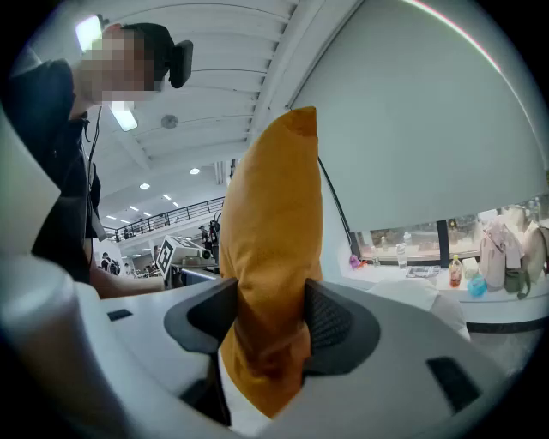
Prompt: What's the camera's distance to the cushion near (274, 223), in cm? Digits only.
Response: 8.6

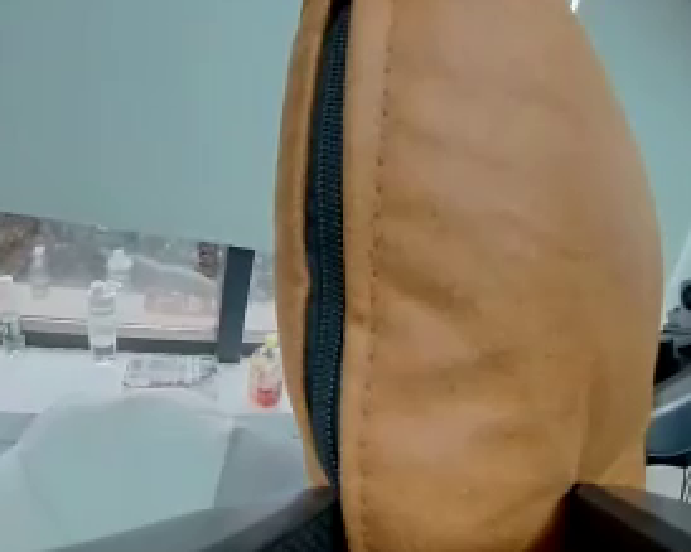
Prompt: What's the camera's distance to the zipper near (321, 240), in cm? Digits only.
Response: 7.3

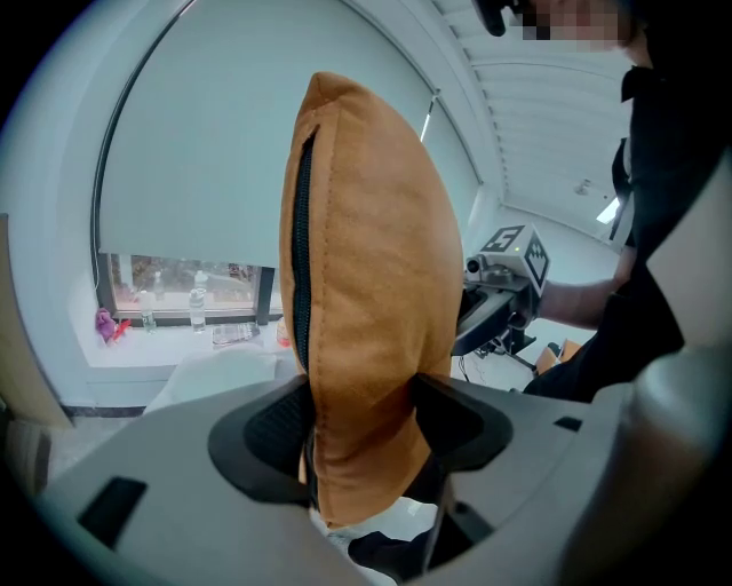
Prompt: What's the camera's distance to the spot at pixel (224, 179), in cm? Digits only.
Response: 55.8

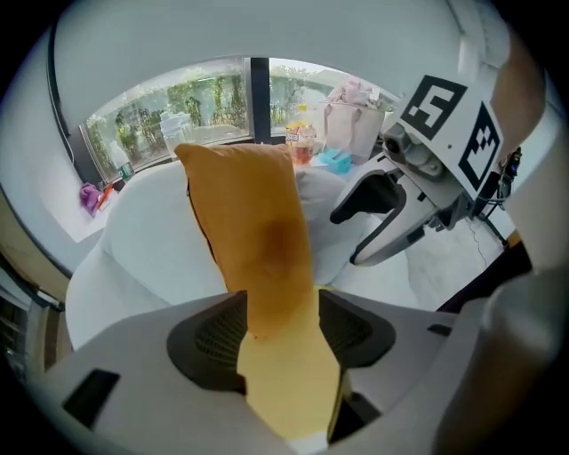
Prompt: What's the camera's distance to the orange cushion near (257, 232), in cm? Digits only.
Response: 19.7

